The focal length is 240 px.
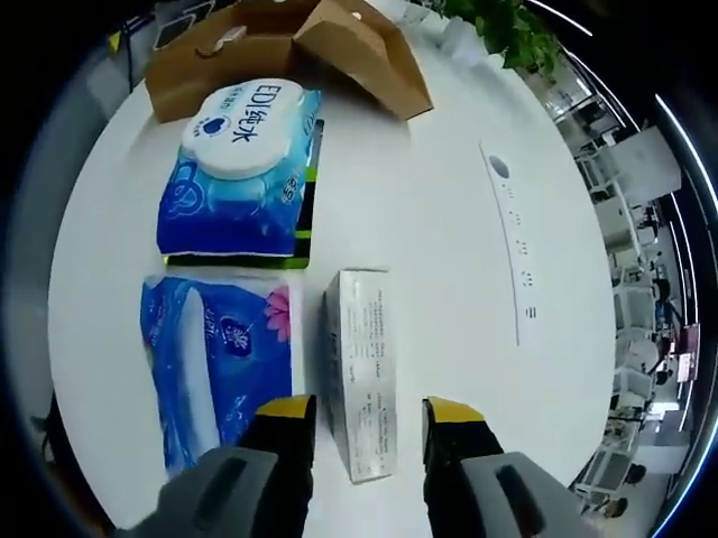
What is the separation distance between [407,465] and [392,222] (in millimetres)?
220

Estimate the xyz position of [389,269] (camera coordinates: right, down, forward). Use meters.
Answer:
(0.016, -0.015, 0.192)

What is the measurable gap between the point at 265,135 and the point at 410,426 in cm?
23.6

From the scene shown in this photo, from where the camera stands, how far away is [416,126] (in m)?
0.237

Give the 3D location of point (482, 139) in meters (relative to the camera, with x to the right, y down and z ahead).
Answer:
(0.174, -0.232, 0.284)

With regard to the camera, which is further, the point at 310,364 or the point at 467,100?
the point at 467,100

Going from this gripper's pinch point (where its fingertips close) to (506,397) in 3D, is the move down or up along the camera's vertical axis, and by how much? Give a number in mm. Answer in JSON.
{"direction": "down", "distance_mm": 69}

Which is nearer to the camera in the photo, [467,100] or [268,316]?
[268,316]

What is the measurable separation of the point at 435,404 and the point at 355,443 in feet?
0.149

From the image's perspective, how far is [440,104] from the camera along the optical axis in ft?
0.879

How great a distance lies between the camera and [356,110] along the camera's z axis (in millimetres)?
212

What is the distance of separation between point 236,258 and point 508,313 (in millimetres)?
270

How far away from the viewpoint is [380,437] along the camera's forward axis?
0.107 meters

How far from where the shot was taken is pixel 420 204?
21.4cm

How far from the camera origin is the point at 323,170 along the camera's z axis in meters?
0.186

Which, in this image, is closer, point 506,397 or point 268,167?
point 268,167

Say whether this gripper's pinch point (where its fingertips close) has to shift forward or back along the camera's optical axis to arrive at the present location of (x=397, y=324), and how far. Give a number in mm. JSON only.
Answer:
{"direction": "forward", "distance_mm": 59}

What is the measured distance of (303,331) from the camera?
16.2cm

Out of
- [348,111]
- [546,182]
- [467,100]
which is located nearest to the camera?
[348,111]

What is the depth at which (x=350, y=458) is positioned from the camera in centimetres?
9.9

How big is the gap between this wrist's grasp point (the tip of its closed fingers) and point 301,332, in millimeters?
73

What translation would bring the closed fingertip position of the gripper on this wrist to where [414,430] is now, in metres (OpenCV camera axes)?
(0.027, 0.068, 0.048)

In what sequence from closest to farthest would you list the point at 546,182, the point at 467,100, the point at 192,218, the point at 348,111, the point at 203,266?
the point at 192,218, the point at 203,266, the point at 348,111, the point at 467,100, the point at 546,182

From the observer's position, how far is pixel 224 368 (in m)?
0.090

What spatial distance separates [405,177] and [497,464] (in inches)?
9.14

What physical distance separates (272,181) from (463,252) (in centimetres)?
18.6

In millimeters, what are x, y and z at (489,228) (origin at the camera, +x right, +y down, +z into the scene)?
(138, -70, 244)
